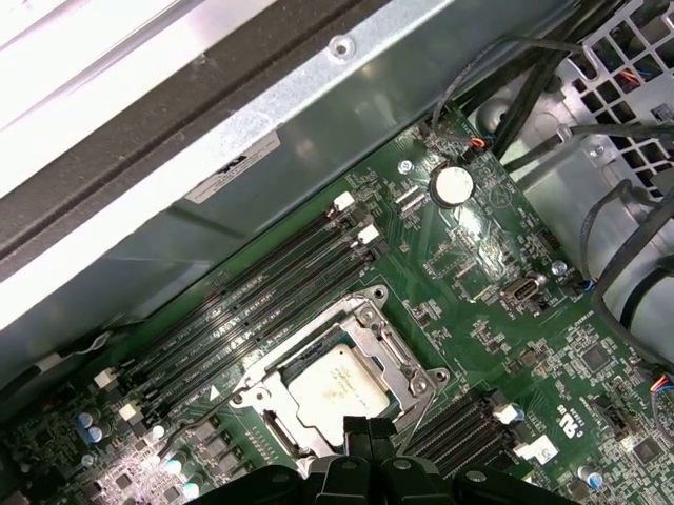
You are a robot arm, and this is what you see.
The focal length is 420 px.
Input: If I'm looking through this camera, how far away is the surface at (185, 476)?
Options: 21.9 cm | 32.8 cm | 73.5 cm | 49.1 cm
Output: 21.9 cm
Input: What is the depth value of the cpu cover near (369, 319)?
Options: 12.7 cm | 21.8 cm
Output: 21.8 cm
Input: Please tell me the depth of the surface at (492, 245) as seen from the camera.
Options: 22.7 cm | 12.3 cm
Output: 22.7 cm
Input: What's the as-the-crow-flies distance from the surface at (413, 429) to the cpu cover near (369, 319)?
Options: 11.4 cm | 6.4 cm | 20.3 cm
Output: 6.4 cm
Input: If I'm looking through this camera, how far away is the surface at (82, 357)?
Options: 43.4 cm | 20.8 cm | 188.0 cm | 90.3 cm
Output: 20.8 cm
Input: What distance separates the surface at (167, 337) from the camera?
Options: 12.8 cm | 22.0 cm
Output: 22.0 cm
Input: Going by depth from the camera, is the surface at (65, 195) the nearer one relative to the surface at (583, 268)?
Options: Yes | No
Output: Yes
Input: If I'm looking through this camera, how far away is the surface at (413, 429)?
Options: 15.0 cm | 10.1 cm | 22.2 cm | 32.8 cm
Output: 22.2 cm
